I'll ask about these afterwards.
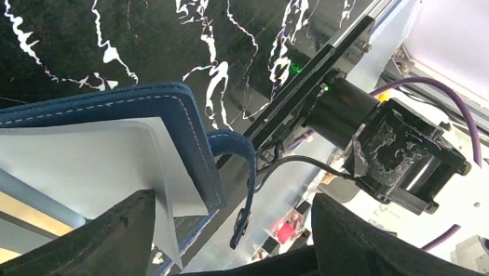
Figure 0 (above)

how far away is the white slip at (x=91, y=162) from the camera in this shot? Roughly 5.4 inches.
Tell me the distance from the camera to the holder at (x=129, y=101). Roughly 4.5 inches.
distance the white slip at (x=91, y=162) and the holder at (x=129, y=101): Roughly 1.4 inches.
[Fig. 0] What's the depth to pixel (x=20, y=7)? Roughly 4.7 inches.
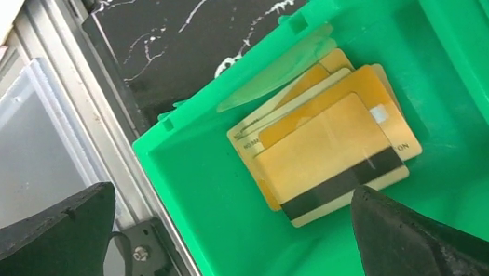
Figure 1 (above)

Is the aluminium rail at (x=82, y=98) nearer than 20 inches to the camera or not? Yep.
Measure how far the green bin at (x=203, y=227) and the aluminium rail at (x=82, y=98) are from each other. Roughly 8.3 inches.
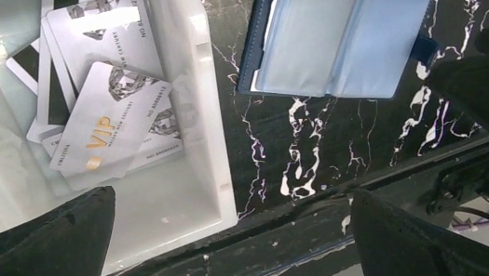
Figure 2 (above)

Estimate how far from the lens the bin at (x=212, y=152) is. Roughly 8.9 inches.
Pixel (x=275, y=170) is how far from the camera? Roughly 14.4 inches.
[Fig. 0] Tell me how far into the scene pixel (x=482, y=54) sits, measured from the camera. Roughly 24.4 inches.
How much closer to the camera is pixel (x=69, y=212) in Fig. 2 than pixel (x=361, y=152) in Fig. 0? 10.6 inches.
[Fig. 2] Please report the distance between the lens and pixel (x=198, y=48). Roughly 7.5 inches.
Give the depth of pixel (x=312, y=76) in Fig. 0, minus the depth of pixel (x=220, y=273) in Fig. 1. 6.8 inches.
